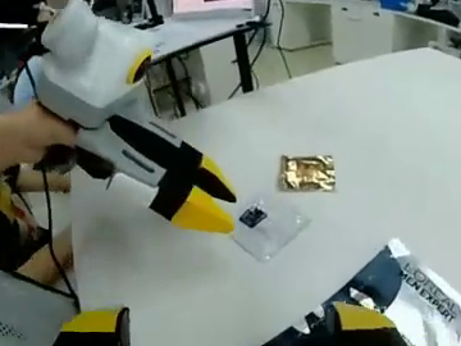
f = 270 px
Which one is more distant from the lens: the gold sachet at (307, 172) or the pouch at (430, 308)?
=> the gold sachet
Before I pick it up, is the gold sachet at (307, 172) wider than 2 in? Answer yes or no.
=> yes
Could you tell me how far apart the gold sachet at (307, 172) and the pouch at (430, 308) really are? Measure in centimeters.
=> 19.7 cm
